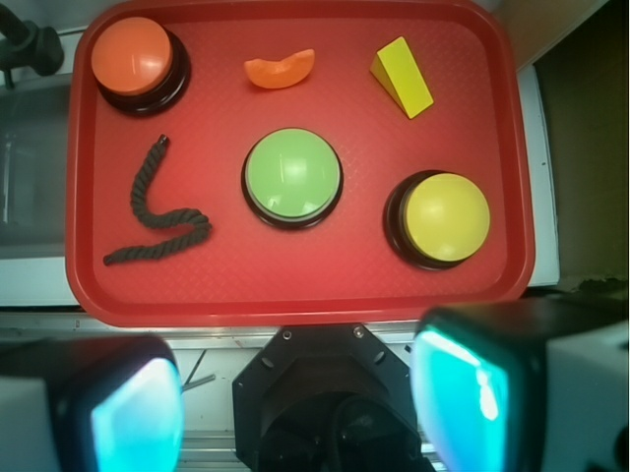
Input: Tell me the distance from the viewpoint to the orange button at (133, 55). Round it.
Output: It's roughly 27 centimetres from the lens.
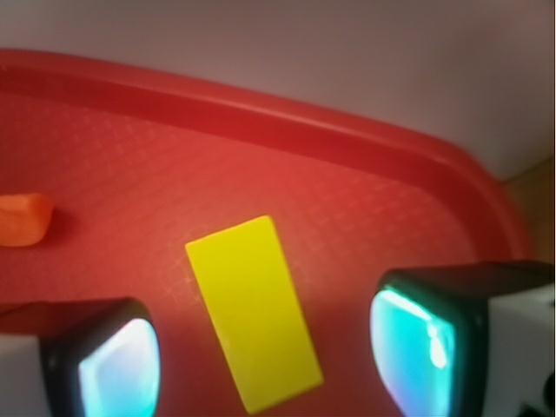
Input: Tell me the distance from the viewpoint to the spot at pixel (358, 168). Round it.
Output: It's roughly 13 centimetres from the lens.
